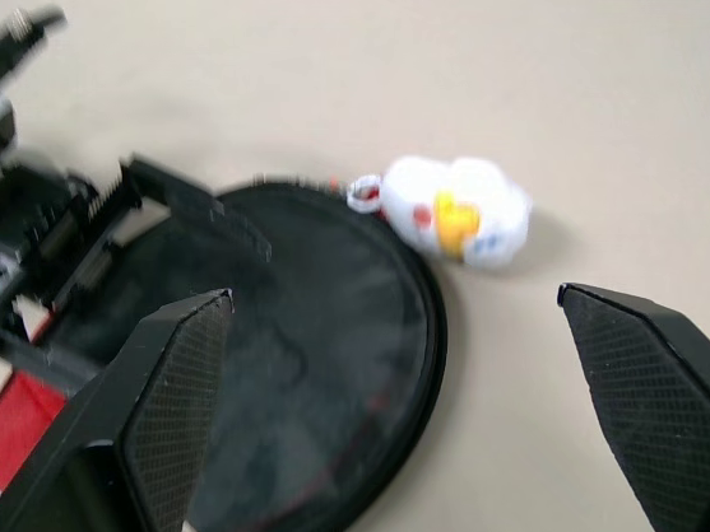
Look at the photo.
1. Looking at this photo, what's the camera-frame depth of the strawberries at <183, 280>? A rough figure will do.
I can't find the strawberries in this picture.
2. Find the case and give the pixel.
<310, 339>
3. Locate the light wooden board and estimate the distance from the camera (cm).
I can't find the light wooden board in this picture.
